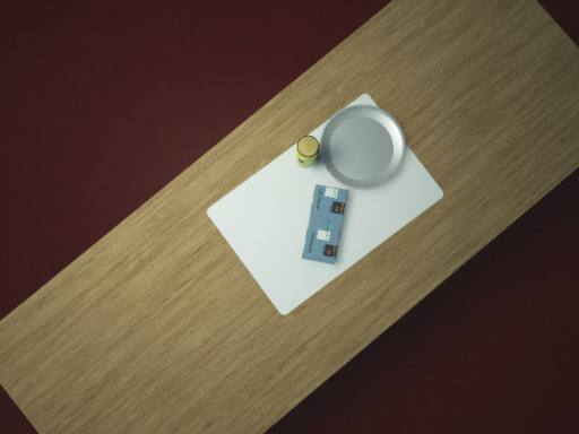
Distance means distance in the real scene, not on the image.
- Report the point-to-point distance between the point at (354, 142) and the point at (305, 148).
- 0.19 metres
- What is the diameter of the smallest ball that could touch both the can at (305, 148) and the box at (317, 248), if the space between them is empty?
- 0.05 metres
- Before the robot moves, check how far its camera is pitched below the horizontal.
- 88°
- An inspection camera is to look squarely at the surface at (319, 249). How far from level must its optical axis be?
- 90°
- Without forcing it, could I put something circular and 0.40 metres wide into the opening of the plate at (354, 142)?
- No
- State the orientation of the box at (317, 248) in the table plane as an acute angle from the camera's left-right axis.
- 79°
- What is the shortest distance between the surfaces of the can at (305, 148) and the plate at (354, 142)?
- 0.01 metres
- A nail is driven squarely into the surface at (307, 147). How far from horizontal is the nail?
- 89°
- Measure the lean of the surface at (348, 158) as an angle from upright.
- 90°
